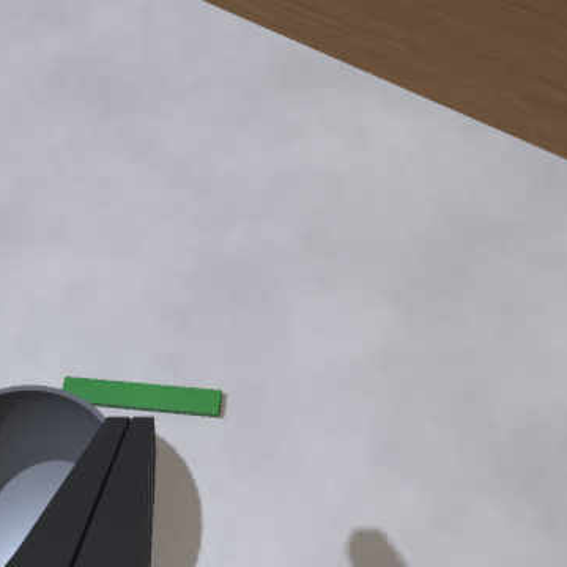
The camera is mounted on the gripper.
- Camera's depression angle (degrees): 62
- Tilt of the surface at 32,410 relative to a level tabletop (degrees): 73
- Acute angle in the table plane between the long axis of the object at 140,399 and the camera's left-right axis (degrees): 6
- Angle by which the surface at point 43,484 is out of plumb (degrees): 90
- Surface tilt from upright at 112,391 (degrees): 90
